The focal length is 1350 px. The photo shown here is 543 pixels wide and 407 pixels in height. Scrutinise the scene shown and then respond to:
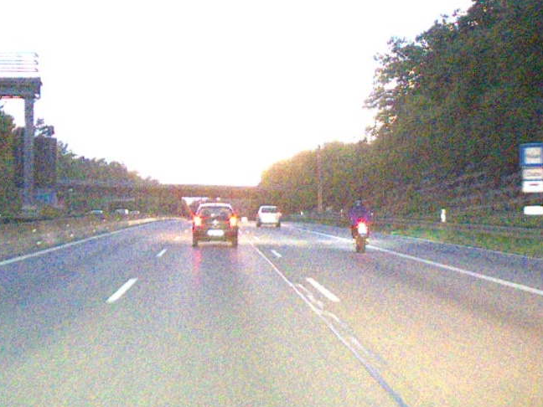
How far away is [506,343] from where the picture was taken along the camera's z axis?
14464 millimetres

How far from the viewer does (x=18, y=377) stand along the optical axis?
1163 cm

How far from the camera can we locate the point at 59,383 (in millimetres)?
11189

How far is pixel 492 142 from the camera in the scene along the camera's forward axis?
72.9 meters

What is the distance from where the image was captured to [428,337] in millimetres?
15110

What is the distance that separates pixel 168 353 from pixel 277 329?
9.31ft

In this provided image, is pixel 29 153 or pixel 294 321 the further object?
pixel 29 153

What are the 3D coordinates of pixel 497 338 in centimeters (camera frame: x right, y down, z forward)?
(251, 143, 1510)

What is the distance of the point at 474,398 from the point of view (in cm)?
1044

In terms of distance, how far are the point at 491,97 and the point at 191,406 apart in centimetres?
6416

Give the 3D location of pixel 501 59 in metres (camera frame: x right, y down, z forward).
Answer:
(11.25, -6.70, 66.56)

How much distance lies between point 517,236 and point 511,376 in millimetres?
35989

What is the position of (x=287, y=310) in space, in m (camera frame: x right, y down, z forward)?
(0.23, 1.42, 18.83)

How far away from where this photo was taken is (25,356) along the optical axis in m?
13.1

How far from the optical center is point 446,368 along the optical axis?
12.3 meters

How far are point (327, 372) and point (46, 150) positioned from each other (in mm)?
45095

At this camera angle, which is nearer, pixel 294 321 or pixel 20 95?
pixel 294 321

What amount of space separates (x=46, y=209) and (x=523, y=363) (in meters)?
43.1

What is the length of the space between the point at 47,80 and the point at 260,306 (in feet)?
123

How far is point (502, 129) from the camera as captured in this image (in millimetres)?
71702
